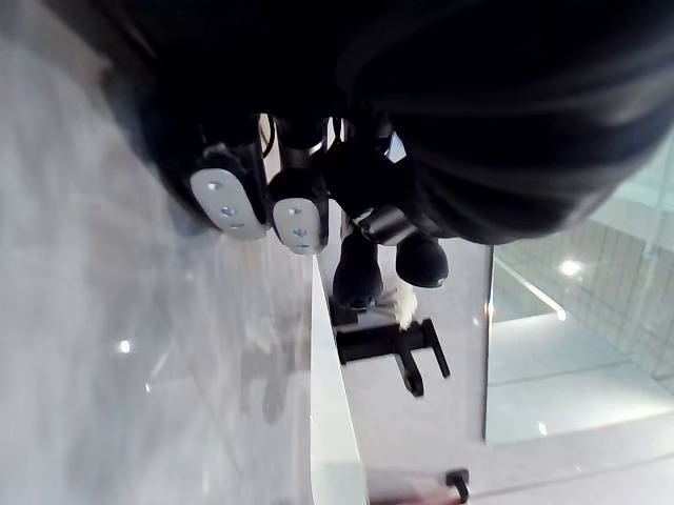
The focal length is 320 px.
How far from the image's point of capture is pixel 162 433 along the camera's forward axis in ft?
0.246

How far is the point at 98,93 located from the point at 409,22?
60 mm

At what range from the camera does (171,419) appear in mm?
78

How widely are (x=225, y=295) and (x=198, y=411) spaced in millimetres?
36

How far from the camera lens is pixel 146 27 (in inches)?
2.50

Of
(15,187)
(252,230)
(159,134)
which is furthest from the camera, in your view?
(252,230)

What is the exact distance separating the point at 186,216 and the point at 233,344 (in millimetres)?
47

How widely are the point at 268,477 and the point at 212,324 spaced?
3.30 inches

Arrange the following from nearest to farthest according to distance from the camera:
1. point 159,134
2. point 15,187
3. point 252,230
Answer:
point 15,187
point 159,134
point 252,230

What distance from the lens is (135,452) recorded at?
0.219ft

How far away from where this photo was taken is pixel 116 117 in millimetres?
66

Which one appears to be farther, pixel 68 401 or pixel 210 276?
pixel 210 276

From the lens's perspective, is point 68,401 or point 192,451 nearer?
point 68,401

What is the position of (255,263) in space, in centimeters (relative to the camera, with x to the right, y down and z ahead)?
(-4.0, -0.1, 13.8)

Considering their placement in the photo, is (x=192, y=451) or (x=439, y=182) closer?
(x=439, y=182)

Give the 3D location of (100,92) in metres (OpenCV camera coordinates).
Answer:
(-0.049, -0.035, 0.062)

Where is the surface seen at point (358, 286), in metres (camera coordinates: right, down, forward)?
(0.005, 0.008, 0.120)

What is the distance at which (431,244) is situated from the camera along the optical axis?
11.1cm

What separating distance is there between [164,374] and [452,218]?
0.077 meters

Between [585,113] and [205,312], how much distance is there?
0.098 m

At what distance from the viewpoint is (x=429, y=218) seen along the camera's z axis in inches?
3.12

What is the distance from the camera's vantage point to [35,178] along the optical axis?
1.91 inches

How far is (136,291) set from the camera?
0.226 feet
